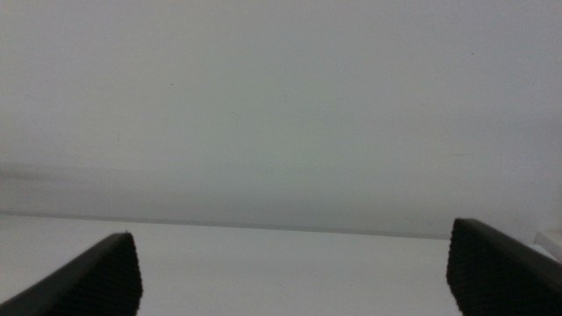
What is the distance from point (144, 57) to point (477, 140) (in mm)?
554

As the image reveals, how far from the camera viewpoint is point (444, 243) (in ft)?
2.081

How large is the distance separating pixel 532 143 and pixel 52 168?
805 mm

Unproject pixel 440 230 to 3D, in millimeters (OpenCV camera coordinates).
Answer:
(281, 130, 706)

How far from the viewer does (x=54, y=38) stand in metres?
0.615

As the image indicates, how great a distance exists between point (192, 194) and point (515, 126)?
0.550m

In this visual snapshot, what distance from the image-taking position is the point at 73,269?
0.094 meters

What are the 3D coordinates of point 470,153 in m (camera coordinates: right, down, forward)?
(0.316, -0.007, 0.667)

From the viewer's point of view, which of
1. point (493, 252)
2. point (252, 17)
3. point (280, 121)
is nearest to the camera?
point (493, 252)

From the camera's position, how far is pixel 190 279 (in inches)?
19.37

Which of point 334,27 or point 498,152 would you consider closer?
point 334,27

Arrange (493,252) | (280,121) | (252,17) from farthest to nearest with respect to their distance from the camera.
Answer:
(280,121) → (252,17) → (493,252)

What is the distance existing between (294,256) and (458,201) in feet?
1.058

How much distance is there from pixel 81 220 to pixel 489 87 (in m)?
0.679

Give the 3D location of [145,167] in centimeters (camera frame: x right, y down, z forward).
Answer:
(-23.1, 1.7, 67.7)

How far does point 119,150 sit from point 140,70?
140 millimetres

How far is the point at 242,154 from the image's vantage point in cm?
67.1

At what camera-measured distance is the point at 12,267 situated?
19.49 inches

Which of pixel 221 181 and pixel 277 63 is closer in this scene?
pixel 277 63

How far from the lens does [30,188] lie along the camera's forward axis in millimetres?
684

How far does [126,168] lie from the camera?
677 mm

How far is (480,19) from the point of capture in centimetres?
60.4
